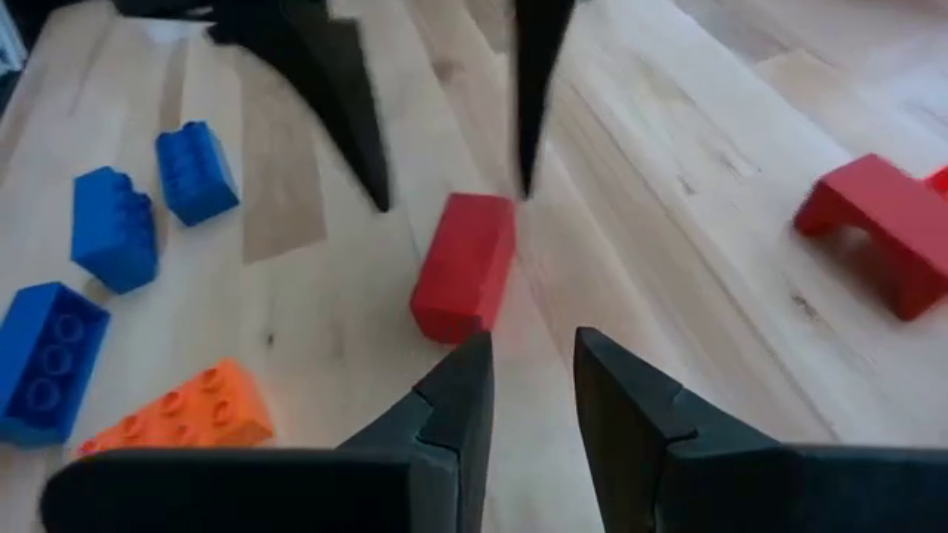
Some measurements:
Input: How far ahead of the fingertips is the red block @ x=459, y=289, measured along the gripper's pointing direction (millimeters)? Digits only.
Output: 78
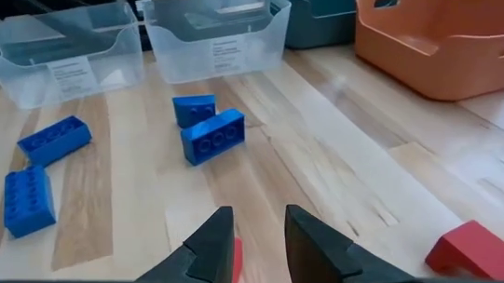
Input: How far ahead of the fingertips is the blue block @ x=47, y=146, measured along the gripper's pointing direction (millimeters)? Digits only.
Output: 198
